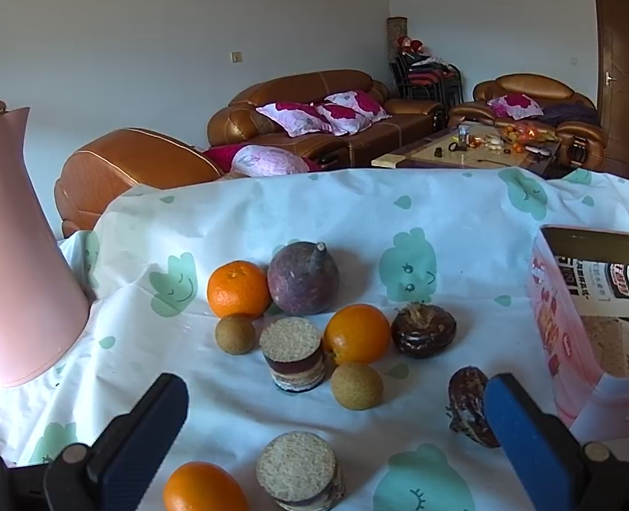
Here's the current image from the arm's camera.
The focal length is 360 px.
Prompt: depth of the point at x=181, y=9
A. 2.01 m
B. 3.54 m
Response: A.

Prompt: Compute the depth of the point at x=583, y=198 in camera coordinates.
A. 0.59 m
B. 0.38 m
C. 0.25 m
D. 0.90 m
Response: C.

Prompt: Please tell me whether the point at x=279, y=102 or the point at x=340, y=471 is farther from the camera.
A. the point at x=279, y=102
B. the point at x=340, y=471
Response: A.

Prompt: If I'm looking through this camera, how far away is the point at x=90, y=193?
A. 2.16 m
B. 1.21 m
Response: B.

